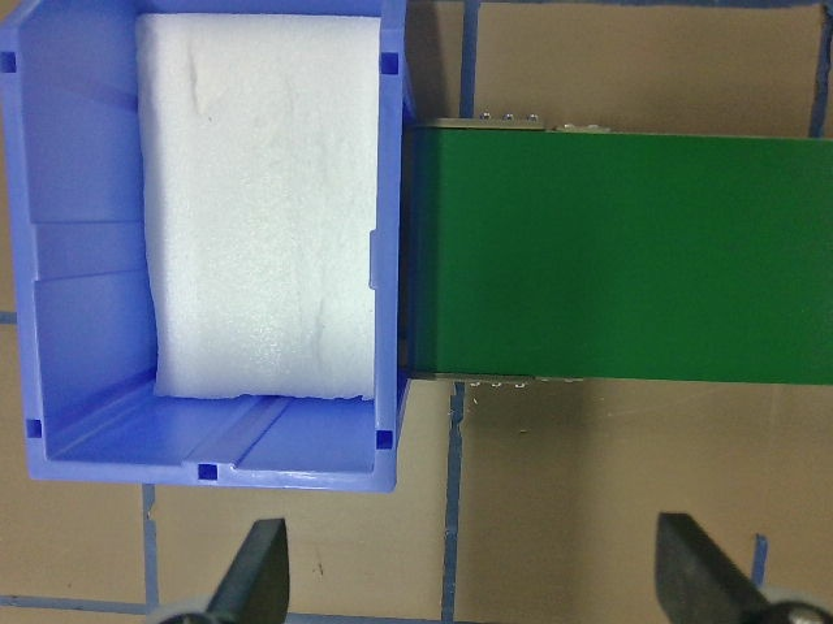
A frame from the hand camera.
I need the approach-axis distance from the fingertips to the foam seen at (258, 104). Report lengths in centimeters. Just the number.
25.3

Gripper needs to face the foam seen at (258, 104). What's the shift across and up/down? Report lengths in centimeters. Just the number. Count right and up as positive.
(-11.9, 16.9)

